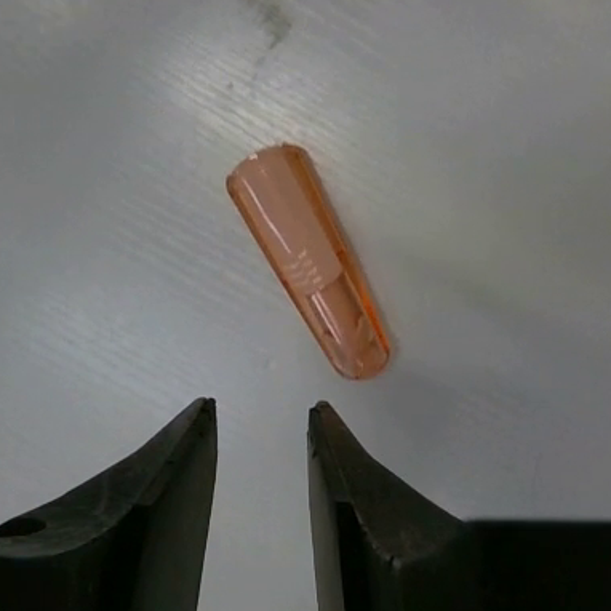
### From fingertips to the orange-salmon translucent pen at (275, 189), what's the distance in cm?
8.5 centimetres

